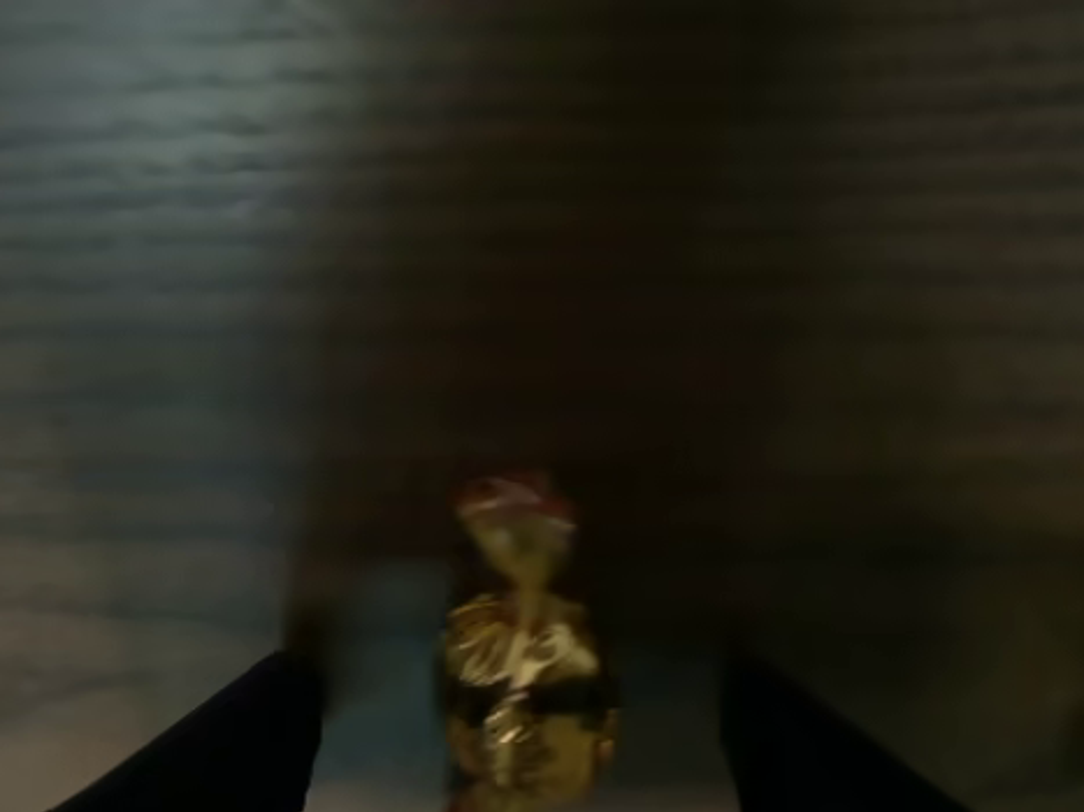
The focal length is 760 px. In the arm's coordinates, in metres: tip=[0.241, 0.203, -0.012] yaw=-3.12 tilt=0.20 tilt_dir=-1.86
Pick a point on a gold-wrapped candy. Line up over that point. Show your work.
Gold-wrapped candy: at (528, 680)
Spot straight below the gripper: (537, 649)
Offset right in the picture ≈ -0.001 m
Offset up in the picture ≈ 0.008 m, after correcting for the viewing angle (in raw pixels, the point is below the landing spot)
Picture right, in the arm's axes = (cos(yaw), sin(yaw)) = (cos(-3.12), sin(-3.12)) = (-1.000, -0.022)
Picture up, in the arm's axes = (-sin(yaw), cos(yaw)) = (0.022, -1.000)
Move = offset right × picture right + offset up × picture up = -0.001 × (-1.000, -0.022) + 0.008 × (0.022, -1.000) = (0.001, -0.008) m
Goal = tip + move = (0.241, 0.203) + (0.001, -0.008) = (0.242, 0.195) m
Length of the move = √(0.001² + (-0.008)²) = 0.008 m
Lined up before the move (within 0.02 m)? 0.008 < 0.02, so yes
